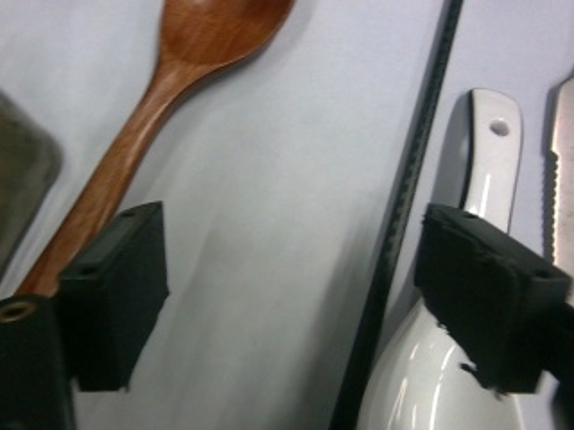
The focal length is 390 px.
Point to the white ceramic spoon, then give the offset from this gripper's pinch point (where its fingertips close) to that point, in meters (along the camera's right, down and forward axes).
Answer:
(452,359), offset (0.044, 0.031, -0.007)

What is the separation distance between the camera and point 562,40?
0.15 m

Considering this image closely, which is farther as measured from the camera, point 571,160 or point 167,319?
point 571,160

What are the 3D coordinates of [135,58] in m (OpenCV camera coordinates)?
(-0.053, -0.055, 0.132)

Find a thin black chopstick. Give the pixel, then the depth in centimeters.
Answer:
(404, 199), 12.7 centimeters

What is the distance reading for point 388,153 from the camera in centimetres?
13.1

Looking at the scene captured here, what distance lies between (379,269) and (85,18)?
0.439 feet

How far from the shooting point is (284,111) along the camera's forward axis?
0.13 m

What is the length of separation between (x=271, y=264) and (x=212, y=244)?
1.9 cm

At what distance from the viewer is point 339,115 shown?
0.13 meters

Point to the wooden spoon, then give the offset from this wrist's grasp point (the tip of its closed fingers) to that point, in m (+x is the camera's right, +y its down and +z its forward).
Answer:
(131, 138), offset (-0.048, -0.031, 0.001)

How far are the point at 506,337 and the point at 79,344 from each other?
0.07 meters

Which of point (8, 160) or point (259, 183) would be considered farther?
point (259, 183)

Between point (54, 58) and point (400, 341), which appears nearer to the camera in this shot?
point (400, 341)

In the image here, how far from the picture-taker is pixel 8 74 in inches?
4.98

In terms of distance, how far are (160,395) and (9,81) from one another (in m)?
0.12

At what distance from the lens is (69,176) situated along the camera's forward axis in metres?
0.12

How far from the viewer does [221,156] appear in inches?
4.96

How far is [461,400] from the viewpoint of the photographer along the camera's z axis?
106 millimetres

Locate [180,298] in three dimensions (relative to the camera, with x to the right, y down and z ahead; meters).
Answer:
(-0.032, 0.025, 0.114)
